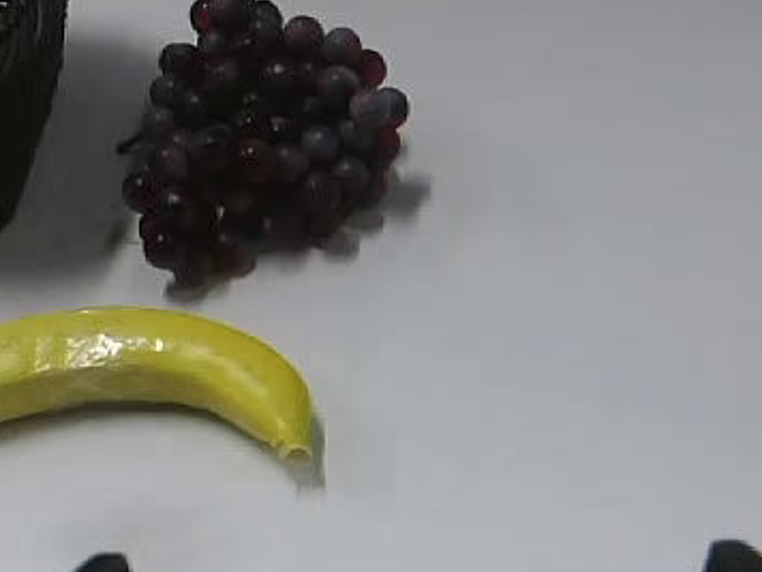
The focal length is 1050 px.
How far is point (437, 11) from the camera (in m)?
0.646
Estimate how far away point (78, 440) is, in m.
0.437
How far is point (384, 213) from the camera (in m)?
0.533
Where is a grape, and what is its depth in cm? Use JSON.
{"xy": [262, 123], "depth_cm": 49.0}
